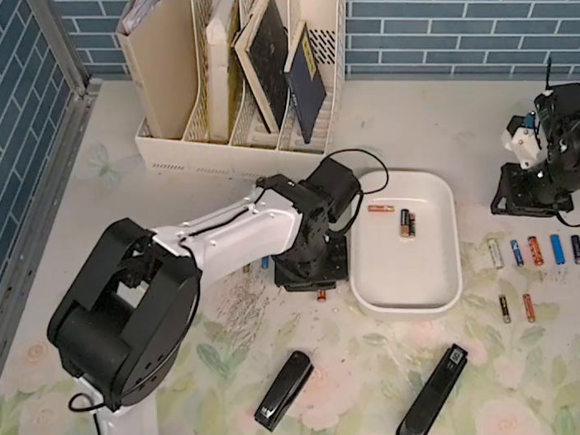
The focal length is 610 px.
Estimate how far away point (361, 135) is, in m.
1.148
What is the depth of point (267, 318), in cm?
91.5
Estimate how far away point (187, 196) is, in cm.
106.0
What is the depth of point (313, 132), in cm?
114.4
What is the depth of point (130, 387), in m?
0.482
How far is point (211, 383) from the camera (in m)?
0.855
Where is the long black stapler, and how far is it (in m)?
(412, 432), 0.768 m
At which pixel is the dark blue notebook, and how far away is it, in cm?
(304, 73), 108.8 cm
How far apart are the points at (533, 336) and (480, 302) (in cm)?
8.9
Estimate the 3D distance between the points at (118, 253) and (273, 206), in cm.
18.4
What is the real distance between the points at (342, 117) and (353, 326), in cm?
41.1
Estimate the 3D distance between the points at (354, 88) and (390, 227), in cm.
32.6
